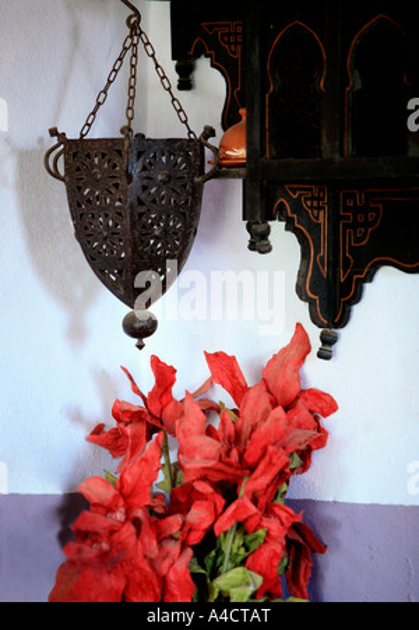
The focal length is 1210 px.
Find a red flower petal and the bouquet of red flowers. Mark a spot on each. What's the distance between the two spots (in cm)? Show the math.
Red flower petal: pixel (288, 369), depth ≈ 188.4 cm
Bouquet of red flowers: pixel (200, 492), depth ≈ 178.8 cm
Offset in the image plane ≈ 22.4 cm
Depth offset = 188.4 - 178.8 = 9.6 cm
Straight-line distance = √(offset in the image plane² + depth offset²) = √(22.4² + 9.6²) = 24.4 cm
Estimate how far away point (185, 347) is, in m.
2.007
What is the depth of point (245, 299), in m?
1.971
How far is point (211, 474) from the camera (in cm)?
174.9
